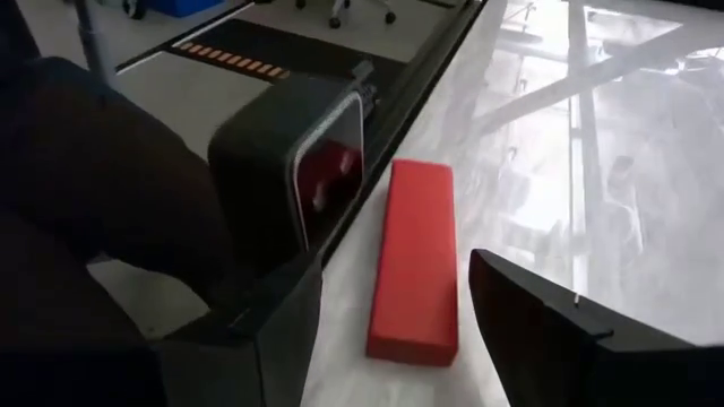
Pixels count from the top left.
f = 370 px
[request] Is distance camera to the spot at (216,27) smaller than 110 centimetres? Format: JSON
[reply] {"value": false}
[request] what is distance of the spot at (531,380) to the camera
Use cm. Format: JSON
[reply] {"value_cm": 7.8}
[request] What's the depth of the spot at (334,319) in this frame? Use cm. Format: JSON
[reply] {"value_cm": 11.4}
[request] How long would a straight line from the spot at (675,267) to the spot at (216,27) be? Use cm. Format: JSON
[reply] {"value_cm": 197.5}
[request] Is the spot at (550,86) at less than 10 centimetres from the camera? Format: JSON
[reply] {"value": false}
